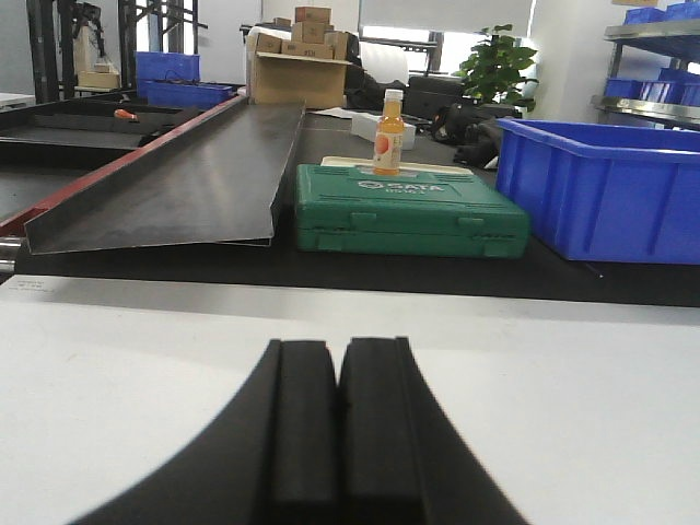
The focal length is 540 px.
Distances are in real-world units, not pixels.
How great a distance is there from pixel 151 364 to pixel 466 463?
1.687ft

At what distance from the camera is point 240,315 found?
25.81 inches

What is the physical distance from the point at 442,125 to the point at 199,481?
80.67 inches

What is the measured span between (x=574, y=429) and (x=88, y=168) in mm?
1499

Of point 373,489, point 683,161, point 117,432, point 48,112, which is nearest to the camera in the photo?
point 373,489

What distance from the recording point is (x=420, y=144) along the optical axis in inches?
72.87

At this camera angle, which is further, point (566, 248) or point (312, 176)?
point (312, 176)

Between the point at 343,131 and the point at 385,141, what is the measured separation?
2.647 feet

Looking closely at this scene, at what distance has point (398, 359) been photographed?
105mm

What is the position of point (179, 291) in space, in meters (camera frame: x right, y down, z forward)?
(-0.207, 0.070, 0.706)

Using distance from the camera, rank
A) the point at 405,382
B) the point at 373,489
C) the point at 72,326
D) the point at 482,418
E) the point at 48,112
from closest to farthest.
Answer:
1. the point at 373,489
2. the point at 405,382
3. the point at 482,418
4. the point at 72,326
5. the point at 48,112

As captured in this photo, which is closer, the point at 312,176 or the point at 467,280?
the point at 467,280

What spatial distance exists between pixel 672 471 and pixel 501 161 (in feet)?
2.27

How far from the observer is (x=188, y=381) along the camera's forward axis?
520 mm

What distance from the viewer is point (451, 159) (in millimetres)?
1641

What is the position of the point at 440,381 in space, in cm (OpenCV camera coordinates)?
(10.4, 14.7, 55.6)

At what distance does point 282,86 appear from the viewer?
2.66 meters

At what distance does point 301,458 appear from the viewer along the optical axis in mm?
82

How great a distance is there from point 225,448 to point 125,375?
0.49 m

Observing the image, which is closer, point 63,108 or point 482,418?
point 482,418

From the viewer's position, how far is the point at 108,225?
739mm

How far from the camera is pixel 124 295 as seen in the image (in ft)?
2.23

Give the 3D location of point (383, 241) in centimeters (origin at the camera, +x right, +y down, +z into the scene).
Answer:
(6.4, 0.5, 77.4)
